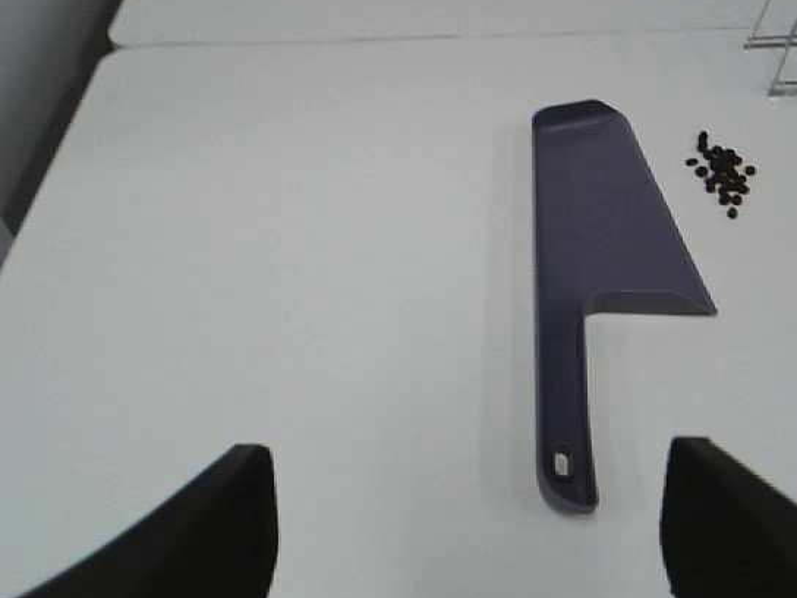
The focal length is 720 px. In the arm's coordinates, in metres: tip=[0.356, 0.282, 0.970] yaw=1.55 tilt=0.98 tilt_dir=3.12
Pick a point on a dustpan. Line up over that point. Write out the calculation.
Dustpan: at (599, 246)
Where the gripper would land: below the image
Error right in the image ≈ 0.092 m
Error up in the image ≈ 0.252 m
Image right, in the arm's axes = (cos(yaw), sin(yaw)) = (cos(1.55), sin(1.55)) = (0.021, 1.000)
Image up, in the arm's axes = (-sin(yaw), cos(yaw)) = (-1.000, 0.021)
Move = error right * image right + error up * image up = 0.092 * (0.021, 1.000) + 0.252 * (-1.000, 0.021) = (-0.250, 0.097) m
New position = tip + move = (0.356, 0.282) + (-0.250, 0.097) = (0.106, 0.379) m
Distance to move = sqrt((-0.250)^2 + 0.097^2) = 0.268 m
Lined up before moving (within 0.02 m)? 0.268 >= 0.02, so no
